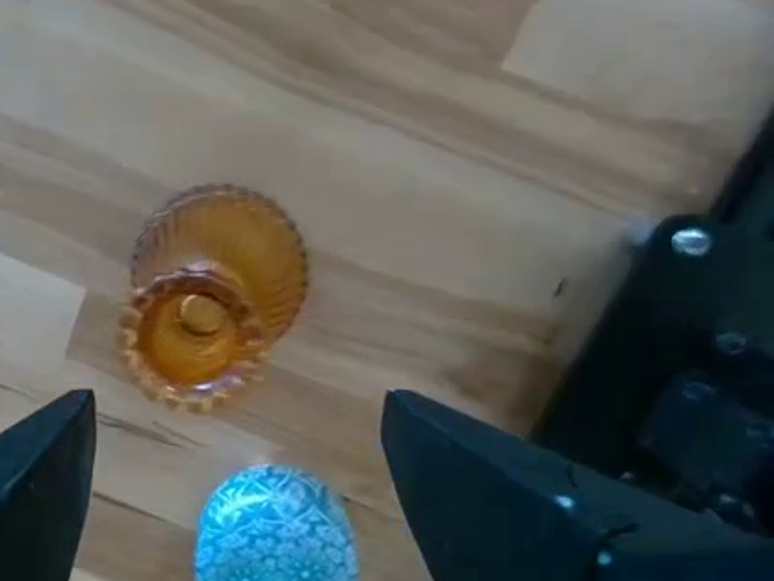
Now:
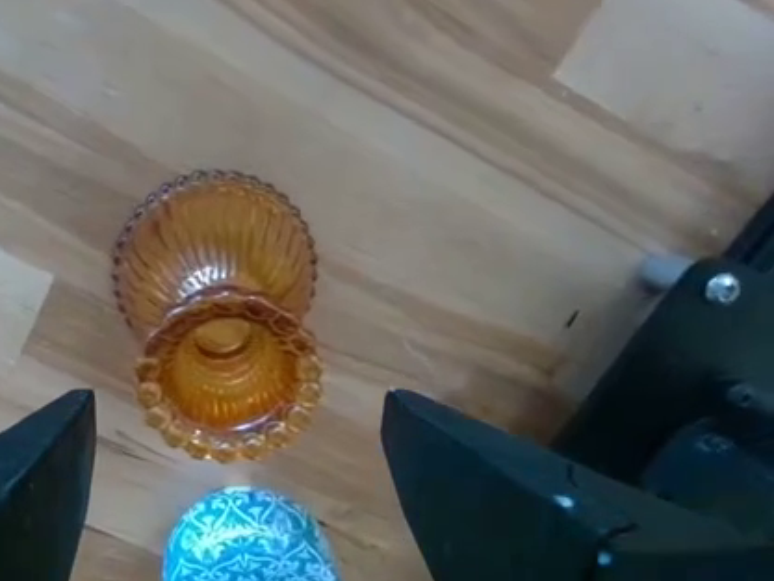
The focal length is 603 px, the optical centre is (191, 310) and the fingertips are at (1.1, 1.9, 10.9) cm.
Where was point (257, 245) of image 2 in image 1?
[244, 244]
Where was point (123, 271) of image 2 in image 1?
[139, 279]
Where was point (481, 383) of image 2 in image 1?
[480, 356]
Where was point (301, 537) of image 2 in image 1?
[312, 502]
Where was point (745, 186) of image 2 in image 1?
[719, 145]
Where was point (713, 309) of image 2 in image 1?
[687, 263]
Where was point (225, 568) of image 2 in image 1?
[244, 532]
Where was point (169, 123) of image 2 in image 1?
[167, 150]
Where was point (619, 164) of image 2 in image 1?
[583, 140]
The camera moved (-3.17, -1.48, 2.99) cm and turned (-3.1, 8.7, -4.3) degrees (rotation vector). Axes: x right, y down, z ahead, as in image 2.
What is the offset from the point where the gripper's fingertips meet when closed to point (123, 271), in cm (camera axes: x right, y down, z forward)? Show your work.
Match in image 1: (139, 279)
Lens distortion: small
With the camera's turn undone = (139, 279) rotated by (3.1, -8.7, 4.3) degrees = (48, 238)
Disparity in x = 48 − 123 = -75 px
Pixels from centre = 48 − 191 = -143 px
Depth = (focal length × move right − pixels from centre × move ahead) / disparity = (603 × (-3.17) − (-143) × 2.99) / (-75) = (-1911.51 − (-427.57)) / (-75) = -1483.94 / (-75) = 19.8 cm
Right of the camera = (x − centre x) × depth / focal length = (123 − 191) × 19.8 / 603 = -2.2 cm
Down from the camera = (y − centre y) × depth / focal length = (271 − 310) × 19.8 / 603 = -1.3 cm
Offset = (right, down, depth) − fingertips = (-2.2, -1.3, 19.8) − (1.1, 1.9, 10.9) = (-3.3, -3.2, 8.9) cm
Between the fingers? no
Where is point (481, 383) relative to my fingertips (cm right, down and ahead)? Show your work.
Match in image 1: (480, 356)
Lens distortion: small
With the camera's turn undone = (480, 356) rotated by (3.1, -8.7, 4.3) degrees = (371, 338)
Disparity in x = 371 − 481 = -110 px
Pixels from centre = 371 − 191 = 180 px
Depth = (focal length × move right − pixels from centre × move ahead) / disparity = (603 × (-3.17) − 180 × 2.99) / (-110) = (-1911.51 − 538.2) / (-110) = -2449.71 / (-110) = 22.3 cm
Right of the camera = (x − centre x) × depth / focal length = (481 − 191) × 22.3 / 603 = 10.7 cm
Down from the camera = (y − centre y) × depth / focal length = (383 − 310) × 22.3 / 603 = 2.7 cm
Offset = (right, down, depth) − fingertips = (10.7, 2.7, 22.3) − (1.1, 1.9, 10.9) = (9.6, 0.8, 11.4) cm
Between the fingers? no
